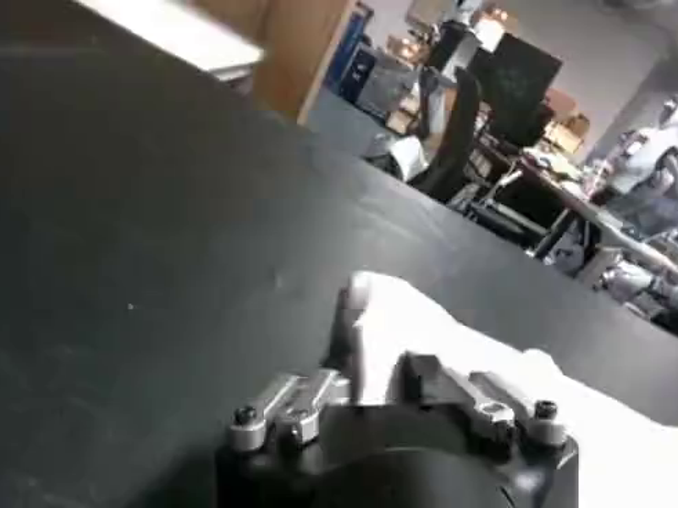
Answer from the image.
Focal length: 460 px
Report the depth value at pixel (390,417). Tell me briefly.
Pixel (390,417) has a depth from the camera of 5.6 inches.
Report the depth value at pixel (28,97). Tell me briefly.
Pixel (28,97) has a depth from the camera of 11.9 inches.
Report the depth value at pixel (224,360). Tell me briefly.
Pixel (224,360) has a depth from the camera of 7.8 inches.
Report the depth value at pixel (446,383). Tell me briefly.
Pixel (446,383) has a depth from the camera of 6.5 inches.
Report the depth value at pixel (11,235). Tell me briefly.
Pixel (11,235) has a depth from the camera of 7.9 inches.
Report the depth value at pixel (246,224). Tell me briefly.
Pixel (246,224) has a depth from the camera of 12.1 inches.
